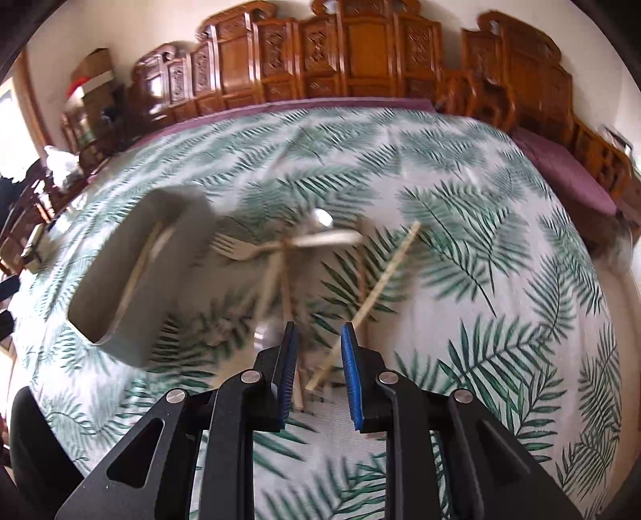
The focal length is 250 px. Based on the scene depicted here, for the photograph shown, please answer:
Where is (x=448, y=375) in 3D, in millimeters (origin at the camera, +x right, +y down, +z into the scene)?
(94, 77, 151)

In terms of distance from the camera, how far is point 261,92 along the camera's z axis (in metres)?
1.033

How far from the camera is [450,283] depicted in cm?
19.7

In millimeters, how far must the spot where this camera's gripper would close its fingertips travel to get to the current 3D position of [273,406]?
63

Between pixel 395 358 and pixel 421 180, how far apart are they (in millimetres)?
239

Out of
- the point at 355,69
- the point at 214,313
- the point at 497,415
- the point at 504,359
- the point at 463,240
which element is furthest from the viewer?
the point at 355,69

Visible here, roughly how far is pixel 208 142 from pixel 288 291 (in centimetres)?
47.7

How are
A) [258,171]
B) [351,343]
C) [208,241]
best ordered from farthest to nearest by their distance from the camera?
[258,171]
[208,241]
[351,343]

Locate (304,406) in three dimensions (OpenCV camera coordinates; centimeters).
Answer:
(-1.0, 9.4, 15.2)

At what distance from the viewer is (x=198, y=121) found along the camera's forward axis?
42.17 inches

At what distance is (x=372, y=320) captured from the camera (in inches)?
7.35

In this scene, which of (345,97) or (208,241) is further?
(345,97)

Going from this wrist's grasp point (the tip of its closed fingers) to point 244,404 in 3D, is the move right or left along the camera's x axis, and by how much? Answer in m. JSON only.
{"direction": "left", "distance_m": 0.023}

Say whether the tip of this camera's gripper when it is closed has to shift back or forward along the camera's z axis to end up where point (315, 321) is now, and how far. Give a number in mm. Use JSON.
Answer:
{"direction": "forward", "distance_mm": 63}

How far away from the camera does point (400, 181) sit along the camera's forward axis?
0.295 meters

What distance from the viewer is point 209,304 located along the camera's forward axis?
212mm

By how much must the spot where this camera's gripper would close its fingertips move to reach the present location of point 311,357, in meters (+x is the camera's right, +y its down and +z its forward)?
(-0.007, 0.028, 0.045)

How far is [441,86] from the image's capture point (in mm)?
766

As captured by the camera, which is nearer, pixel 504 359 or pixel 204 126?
pixel 504 359

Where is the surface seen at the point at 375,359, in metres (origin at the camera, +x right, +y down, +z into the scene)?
(0.023, 0.035, 0.092)

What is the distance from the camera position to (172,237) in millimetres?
203

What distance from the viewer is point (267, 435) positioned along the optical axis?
0.140m

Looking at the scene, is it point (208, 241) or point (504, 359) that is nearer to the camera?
point (504, 359)

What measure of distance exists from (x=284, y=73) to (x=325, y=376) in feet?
4.381

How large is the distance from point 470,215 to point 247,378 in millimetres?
282

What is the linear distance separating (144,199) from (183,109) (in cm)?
143.8
